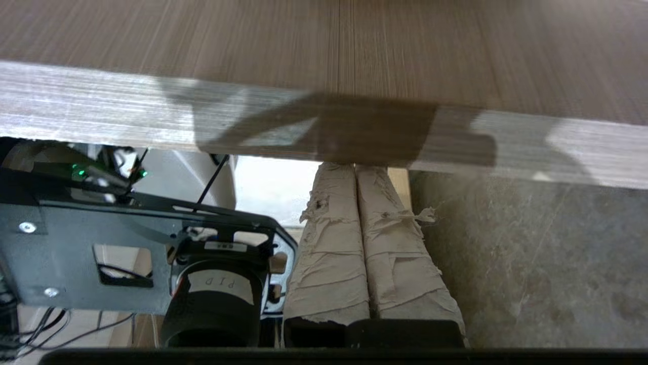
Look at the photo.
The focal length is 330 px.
I need the actual distance from pixel 608,258 to pixel 531,325, not the on-screen one.
1: 14.6 cm
2: 8.7 cm
3: 24.5 cm
4: 5.2 cm
1
Which one is more in the foreground, pixel 589,233 or pixel 504,287?
1: pixel 589,233
2: pixel 504,287
1
How far is pixel 531,325 from me, looking through this camera?
1: 63.6 cm
2: 96.1 cm
3: 42.1 cm
3
How far is pixel 518,227 from where the picture was taken?
1: 22.3 cm
2: 47.1 cm
2
